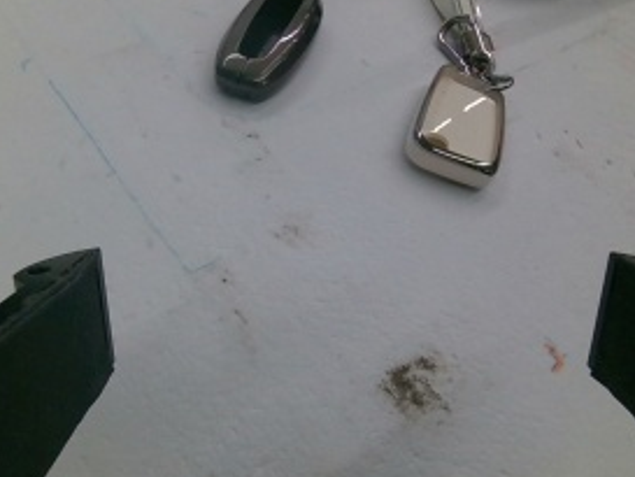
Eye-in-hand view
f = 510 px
Looking at this photo, what's the depth of the surface at [143, 382]? In centimetres, please.

15.8 cm

From where this photo was taken, how far away is the surface at [312, 338]? In centimetres, please.

17.5 cm

Can you measure the surface at [629, 243] to the surface at [296, 171]? In centimetres, please.

14.8 cm

How far is the surface at [589, 119] from me, looking through this camera? In centimetres, please.

27.0 cm

How far back is the surface at [296, 171] relative to the surface at [305, 278], as seen by the camera? In centimetres, please.

3.0 cm

Is distance camera to the surface at [629, 243] smaller than 11 cm? True or false?

False

How far from the surface at [305, 278] is the surface at [589, 119]? In centimetres, please.

18.5 cm

